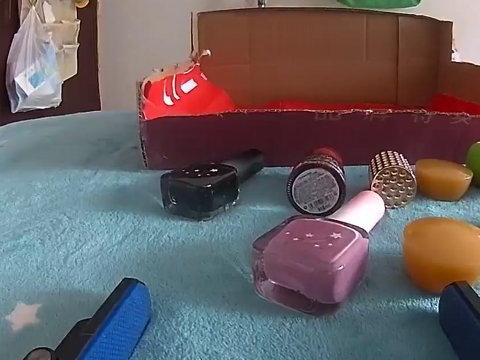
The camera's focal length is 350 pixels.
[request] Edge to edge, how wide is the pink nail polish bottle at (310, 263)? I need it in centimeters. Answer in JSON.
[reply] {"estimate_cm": 4.3}
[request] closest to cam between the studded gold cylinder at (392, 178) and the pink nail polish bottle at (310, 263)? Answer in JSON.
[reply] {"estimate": "pink nail polish bottle"}
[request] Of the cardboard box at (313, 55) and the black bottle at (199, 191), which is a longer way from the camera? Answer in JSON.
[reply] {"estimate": "cardboard box"}
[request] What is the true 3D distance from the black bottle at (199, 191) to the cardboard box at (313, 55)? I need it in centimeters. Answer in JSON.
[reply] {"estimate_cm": 35.0}
